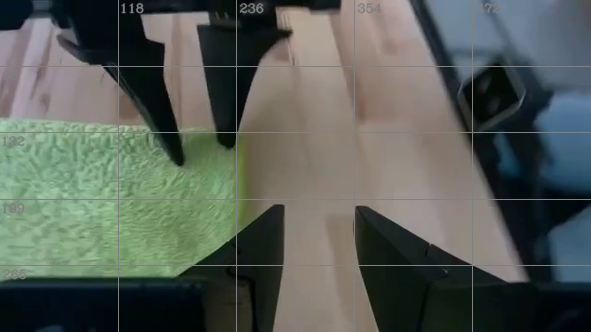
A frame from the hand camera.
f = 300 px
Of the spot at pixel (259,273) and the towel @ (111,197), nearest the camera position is the spot at pixel (259,273).
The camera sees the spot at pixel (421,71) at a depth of 251 mm.
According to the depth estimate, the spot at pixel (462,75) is 256 mm from the camera.
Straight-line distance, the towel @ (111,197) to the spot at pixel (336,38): 198 mm.
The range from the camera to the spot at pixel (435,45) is 266 mm.
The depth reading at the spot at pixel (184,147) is 179 mm.
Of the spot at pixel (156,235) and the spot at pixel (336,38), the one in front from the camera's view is the spot at pixel (156,235).
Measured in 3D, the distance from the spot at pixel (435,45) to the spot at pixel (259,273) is 276 mm.
